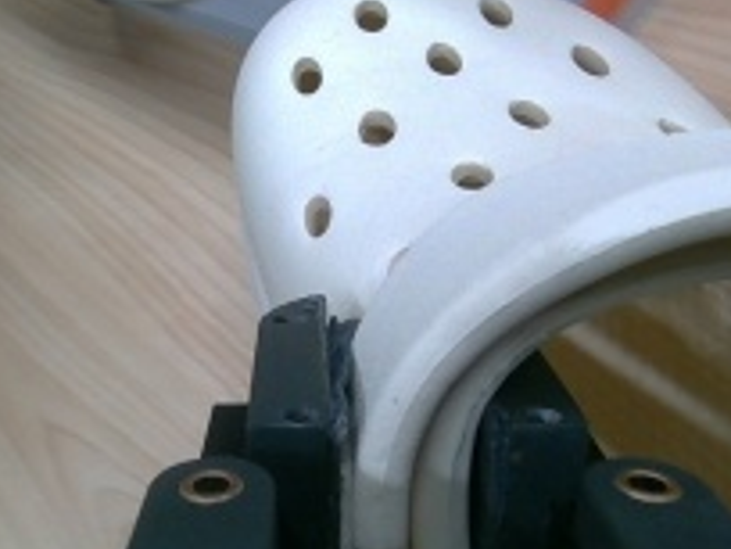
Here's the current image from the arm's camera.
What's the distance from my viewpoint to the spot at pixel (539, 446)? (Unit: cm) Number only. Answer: 7.4
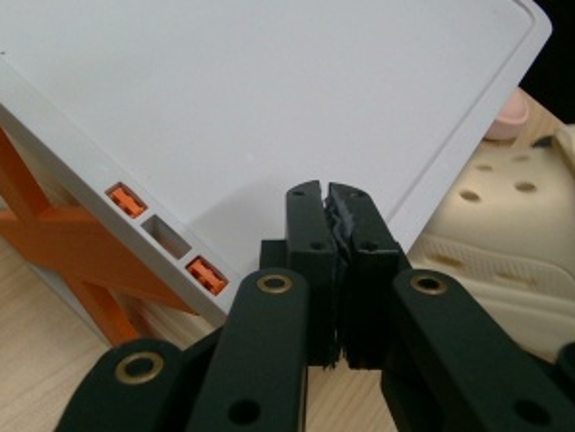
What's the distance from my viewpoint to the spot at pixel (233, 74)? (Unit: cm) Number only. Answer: 13.4
